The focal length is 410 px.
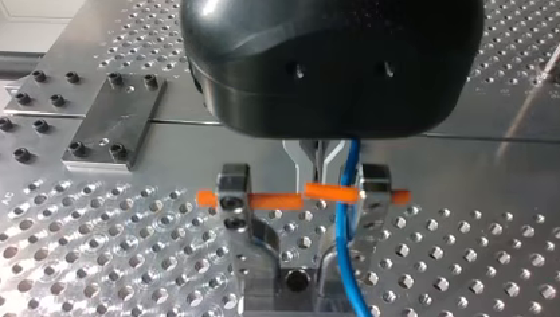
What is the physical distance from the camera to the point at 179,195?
281mm

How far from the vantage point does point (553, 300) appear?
225mm

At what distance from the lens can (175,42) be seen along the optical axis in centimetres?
39.6

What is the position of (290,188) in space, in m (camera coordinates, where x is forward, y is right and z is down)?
(0.281, 0.007, 0.021)

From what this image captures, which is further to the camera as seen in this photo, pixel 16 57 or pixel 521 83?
pixel 16 57

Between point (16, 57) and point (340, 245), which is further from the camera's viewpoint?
point (16, 57)

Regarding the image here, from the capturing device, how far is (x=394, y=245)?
9.86 inches

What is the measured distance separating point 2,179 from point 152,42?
0.591ft

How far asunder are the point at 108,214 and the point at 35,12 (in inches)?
69.50

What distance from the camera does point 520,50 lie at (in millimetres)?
377

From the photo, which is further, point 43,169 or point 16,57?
point 16,57

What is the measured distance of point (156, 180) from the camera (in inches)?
11.35

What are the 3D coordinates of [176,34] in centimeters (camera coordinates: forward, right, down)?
(40.7, -10.1, -12.2)

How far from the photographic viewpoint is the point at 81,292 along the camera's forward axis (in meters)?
0.24

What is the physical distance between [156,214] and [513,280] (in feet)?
0.73

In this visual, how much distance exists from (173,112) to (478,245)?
0.796 ft

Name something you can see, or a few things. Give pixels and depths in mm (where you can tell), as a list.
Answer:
- bolted bar [114,121]: 321 mm
- cable [343,233]
- metal clip [234,199]: 73 mm

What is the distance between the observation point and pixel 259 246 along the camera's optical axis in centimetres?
8.8
